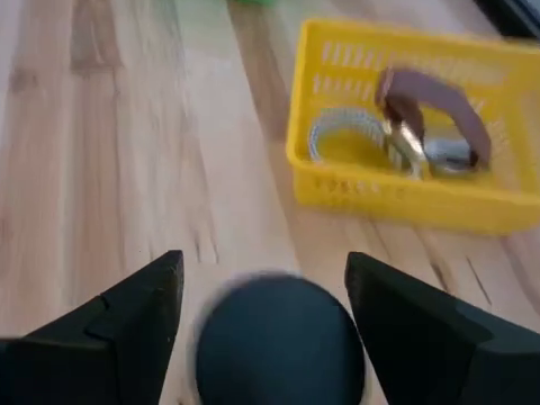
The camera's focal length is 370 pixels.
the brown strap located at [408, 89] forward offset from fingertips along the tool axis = 118 mm
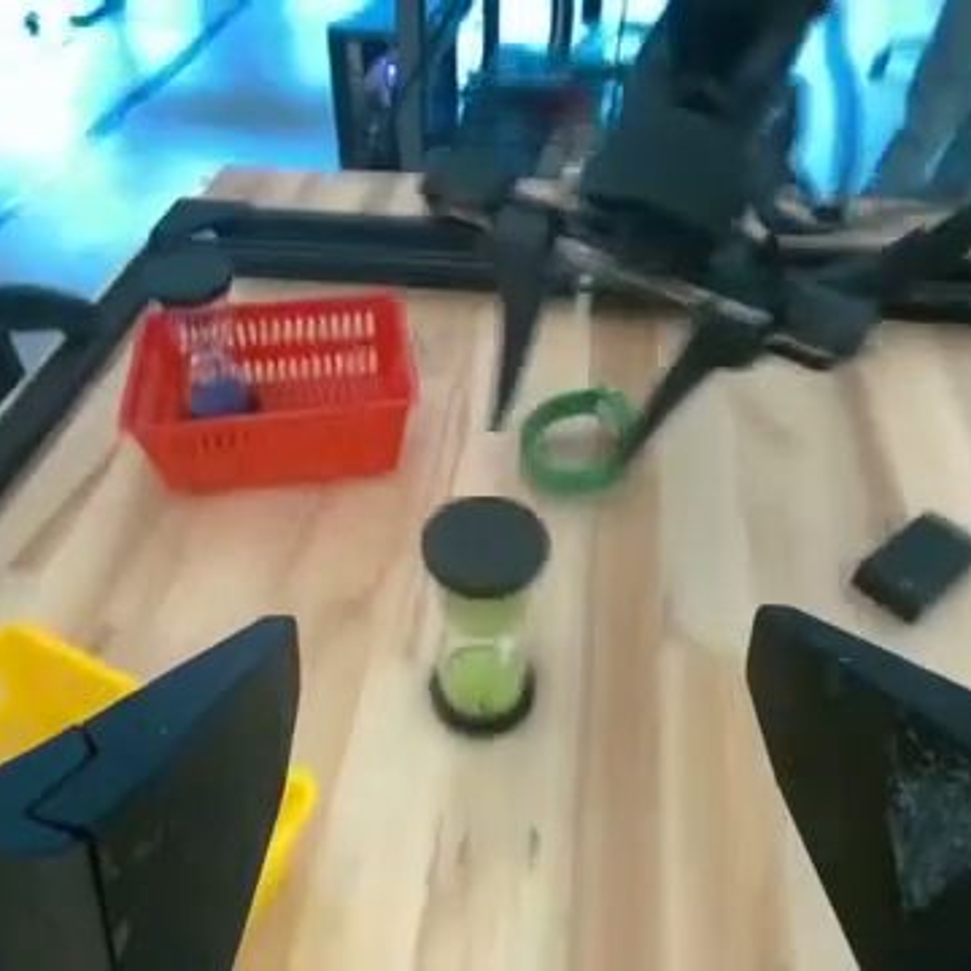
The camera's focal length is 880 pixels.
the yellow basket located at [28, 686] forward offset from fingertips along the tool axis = 208 mm
